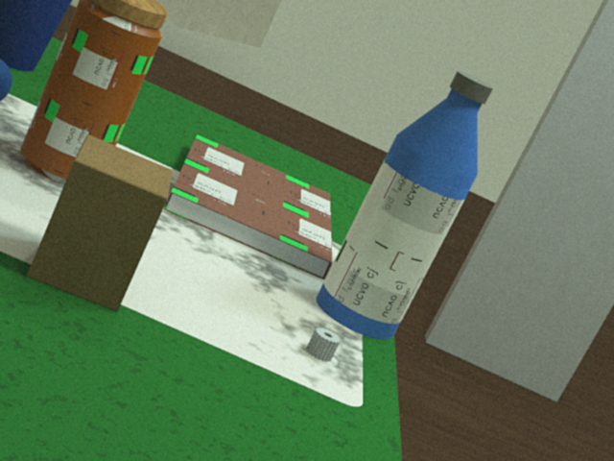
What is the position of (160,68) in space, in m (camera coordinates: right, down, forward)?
(-0.630, -0.696, 4.970)

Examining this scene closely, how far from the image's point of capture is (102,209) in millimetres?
709

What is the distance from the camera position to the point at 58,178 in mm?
896

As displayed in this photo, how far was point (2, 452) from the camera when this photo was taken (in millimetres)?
538

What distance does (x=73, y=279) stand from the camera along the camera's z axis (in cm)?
72.3

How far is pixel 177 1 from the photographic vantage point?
5.96m

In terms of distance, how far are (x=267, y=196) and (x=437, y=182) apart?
245 mm

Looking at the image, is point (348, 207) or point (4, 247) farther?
point (348, 207)

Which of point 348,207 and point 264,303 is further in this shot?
point 348,207

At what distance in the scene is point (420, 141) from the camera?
2.806 ft

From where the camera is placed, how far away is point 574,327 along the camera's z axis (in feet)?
10.54

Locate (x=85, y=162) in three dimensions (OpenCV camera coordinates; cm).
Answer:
(-13.4, -4.1, 70.2)

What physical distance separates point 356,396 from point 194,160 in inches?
14.13

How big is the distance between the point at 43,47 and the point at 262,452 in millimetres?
633

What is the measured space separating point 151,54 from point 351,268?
0.739 ft

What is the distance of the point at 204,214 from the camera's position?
0.95m

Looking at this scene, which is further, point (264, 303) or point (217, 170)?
point (217, 170)

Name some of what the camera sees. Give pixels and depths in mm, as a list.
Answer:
- bottle (406, 214): 861 mm
- box (102, 223): 712 mm
